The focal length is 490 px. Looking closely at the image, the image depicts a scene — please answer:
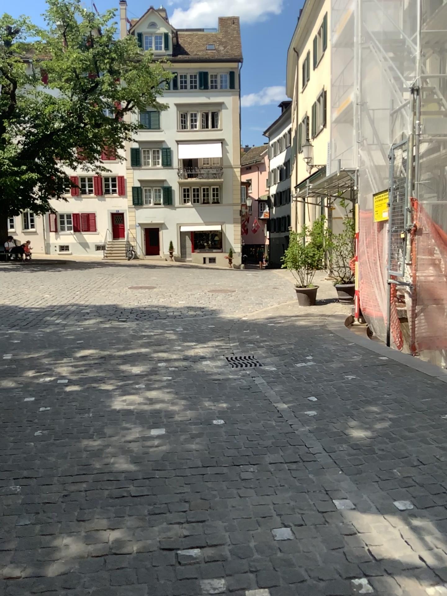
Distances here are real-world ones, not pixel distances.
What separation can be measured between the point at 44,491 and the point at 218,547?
1111 millimetres

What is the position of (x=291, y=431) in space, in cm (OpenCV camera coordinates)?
(50, 100, 370)

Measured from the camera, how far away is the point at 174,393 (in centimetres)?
455

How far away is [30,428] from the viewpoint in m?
3.68

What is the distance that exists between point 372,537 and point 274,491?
2.00ft

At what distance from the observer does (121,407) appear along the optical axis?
4160mm

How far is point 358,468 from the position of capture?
307 centimetres

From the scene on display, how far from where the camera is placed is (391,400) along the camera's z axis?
4215 millimetres

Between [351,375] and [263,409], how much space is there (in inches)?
49.7

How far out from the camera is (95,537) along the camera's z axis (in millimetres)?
2342

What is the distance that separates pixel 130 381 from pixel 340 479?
100.0 inches

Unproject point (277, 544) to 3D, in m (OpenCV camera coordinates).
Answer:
(0.24, 1.15, 2.29)

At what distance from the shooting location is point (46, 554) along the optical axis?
2225 millimetres

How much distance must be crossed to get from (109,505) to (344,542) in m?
1.21

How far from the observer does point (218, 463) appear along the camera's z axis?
3143 millimetres

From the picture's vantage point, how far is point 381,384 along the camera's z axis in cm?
464

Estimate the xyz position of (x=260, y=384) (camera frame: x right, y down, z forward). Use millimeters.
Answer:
(356, 861, 4848)
